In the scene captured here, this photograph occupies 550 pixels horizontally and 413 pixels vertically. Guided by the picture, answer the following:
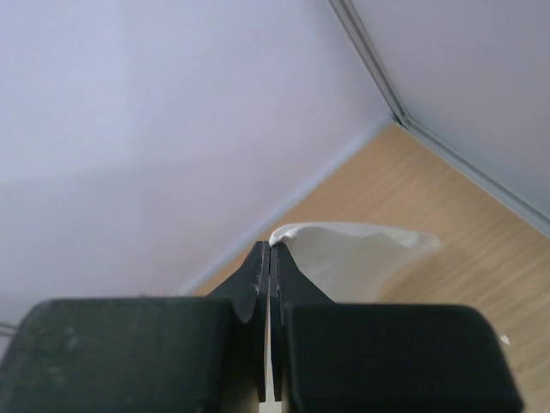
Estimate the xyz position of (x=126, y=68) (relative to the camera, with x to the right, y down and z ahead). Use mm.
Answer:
(-288, -265, 643)

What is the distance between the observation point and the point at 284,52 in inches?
28.56

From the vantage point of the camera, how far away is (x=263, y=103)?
0.786m

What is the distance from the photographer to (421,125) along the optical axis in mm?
794

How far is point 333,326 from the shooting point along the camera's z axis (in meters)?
0.033

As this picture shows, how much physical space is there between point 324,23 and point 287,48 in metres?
0.094

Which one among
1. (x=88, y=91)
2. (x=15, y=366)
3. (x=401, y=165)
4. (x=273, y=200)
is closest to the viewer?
(x=15, y=366)

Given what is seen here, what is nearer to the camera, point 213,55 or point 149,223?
point 213,55

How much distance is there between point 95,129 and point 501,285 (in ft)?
2.657

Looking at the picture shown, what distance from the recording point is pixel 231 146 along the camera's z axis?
0.827m

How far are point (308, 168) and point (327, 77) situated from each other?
0.826 feet

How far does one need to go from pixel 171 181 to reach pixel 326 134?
42.0 centimetres

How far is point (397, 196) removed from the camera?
73.9 centimetres

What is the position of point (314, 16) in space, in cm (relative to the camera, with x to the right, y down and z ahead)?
(8.1, -39.6, 69.9)

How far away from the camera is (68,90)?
0.631 meters

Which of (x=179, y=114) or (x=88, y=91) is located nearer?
(x=88, y=91)

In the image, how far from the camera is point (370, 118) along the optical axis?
914mm
